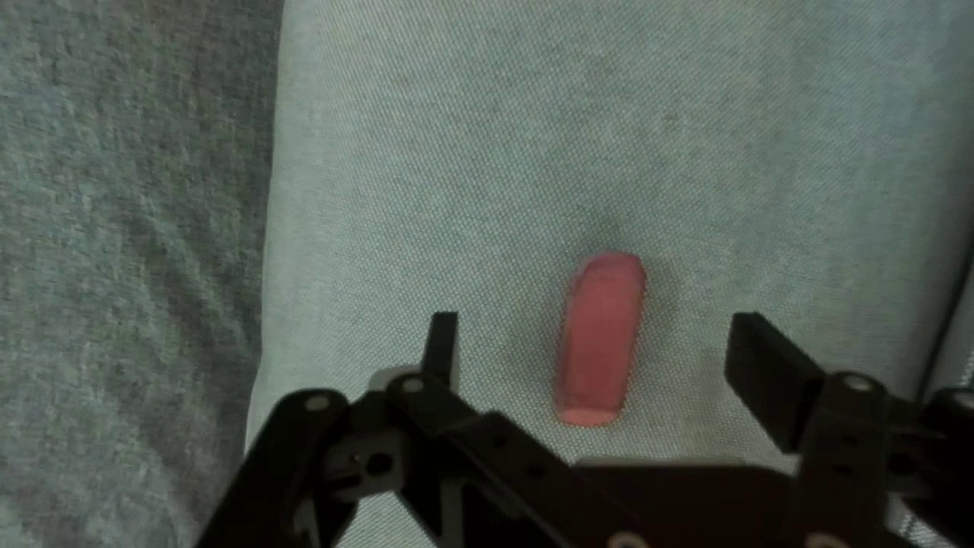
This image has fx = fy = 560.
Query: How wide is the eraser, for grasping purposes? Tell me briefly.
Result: 0.024 meters or so.
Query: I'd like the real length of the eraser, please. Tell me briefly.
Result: Around 0.059 meters long.
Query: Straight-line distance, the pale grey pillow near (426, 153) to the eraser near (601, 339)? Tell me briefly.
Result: Somewhere around 0.080 meters.
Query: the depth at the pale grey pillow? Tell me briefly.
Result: Around 0.175 meters.
